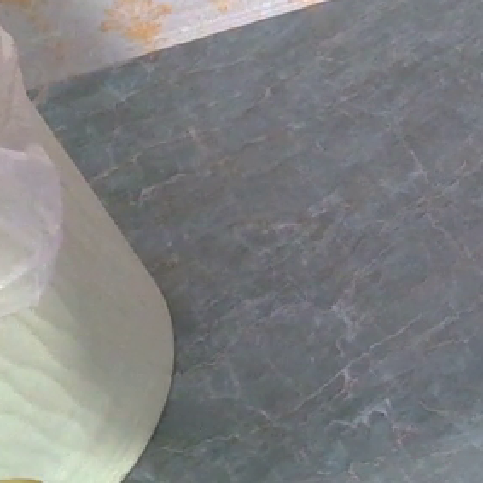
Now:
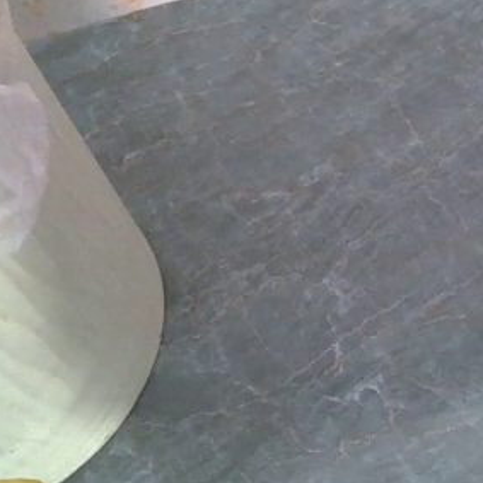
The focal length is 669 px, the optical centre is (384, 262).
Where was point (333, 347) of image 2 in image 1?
[342, 372]
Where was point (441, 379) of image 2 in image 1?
[446, 402]
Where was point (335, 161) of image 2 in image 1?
[342, 192]
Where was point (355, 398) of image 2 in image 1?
[364, 421]
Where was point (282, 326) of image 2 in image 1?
[293, 353]
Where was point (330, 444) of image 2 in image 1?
[340, 466]
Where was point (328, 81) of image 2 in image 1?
[335, 115]
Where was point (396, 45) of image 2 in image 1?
[400, 79]
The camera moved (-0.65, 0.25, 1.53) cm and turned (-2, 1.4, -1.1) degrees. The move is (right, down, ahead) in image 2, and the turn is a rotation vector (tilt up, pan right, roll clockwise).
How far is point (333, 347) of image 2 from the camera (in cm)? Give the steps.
Same point in image 1: (342, 372)
Lens distortion: small
Without the rotation = (342, 372) rotated by (2, -1.4, 1.1) degrees = (324, 347)
Parallax in x = 324 − 333 = -9 px, too small to triangulate
Depth by eye ≈ 39.5 cm
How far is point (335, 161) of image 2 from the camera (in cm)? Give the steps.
Same point in image 1: (342, 192)
Lens distortion: small
Without the rotation = (342, 192) rotated by (2, -1.4, 1.1) degrees = (327, 167)
Parallax in x = 327 − 335 = -8 px, too small to triangulate
Depth by eye ≈ 46.0 cm
